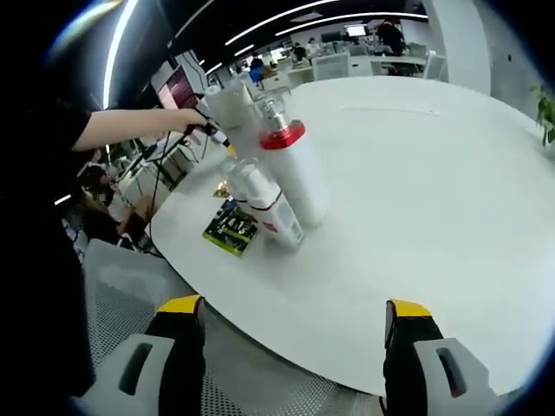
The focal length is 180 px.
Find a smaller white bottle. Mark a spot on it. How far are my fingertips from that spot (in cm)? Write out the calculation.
Where the fingertips would meet: pixel (304, 289), depth ~ 12.8 cm
Smaller white bottle: pixel (274, 214), depth ~ 17.1 cm
Forward = object depth - fingertip depth = 17.1 - 12.8 = 4.3 cm
Right of the fingertips ~ -2.6 cm
Down from the fingertips ~ -5.6 cm
Total distance = sqrt(forward**2 + right**2 + down**2) = sqrt(4.3**2 + (-2.6)**2 + (-5.6)**2) = 7.5 cm
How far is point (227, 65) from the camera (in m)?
3.605
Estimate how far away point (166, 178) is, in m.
1.601
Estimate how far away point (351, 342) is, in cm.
13.3
